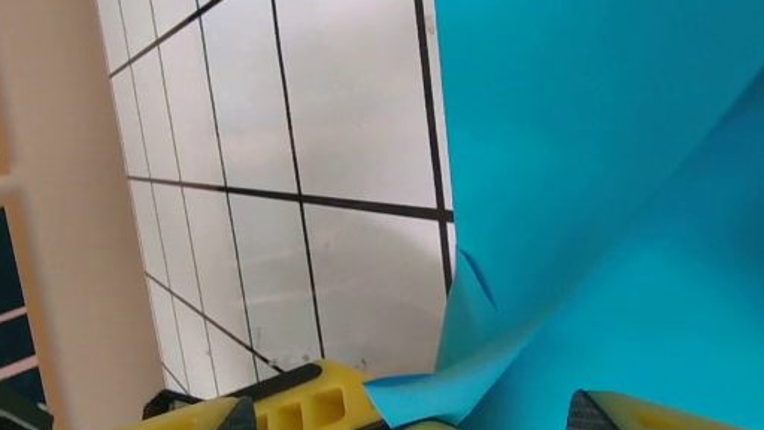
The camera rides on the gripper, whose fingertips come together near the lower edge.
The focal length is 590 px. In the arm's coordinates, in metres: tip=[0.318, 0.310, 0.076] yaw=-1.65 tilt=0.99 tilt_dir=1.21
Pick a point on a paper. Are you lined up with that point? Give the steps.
Paper: pixel (639, 142)
Where the gripper would land if lowered vertically: (645, 327)
Gap right in the picture ≈ -0.003 m
Gap up in the picture ≈ 0.040 m
Picture right, in the arm's axes = (cos(yaw), sin(yaw)) = (cos(-1.65), sin(-1.65)) = (-0.079, -0.997)
Picture up, in the arm's axes = (-sin(yaw), cos(yaw)) = (0.997, -0.079)
Move = gap right · picture right + gap up · picture up = -0.003 · (-0.079, -0.997) + 0.040 · (0.997, -0.079) = (0.040, 0.000) m
Goal = tip + move = (0.318, 0.310) + (0.040, 0.000) = (0.358, 0.310) m
Distance to move = √(0.040² + 0.000²) = 0.040 m
Lined up (within 0.02 m)? 0.040 ≥ 0.02, so no
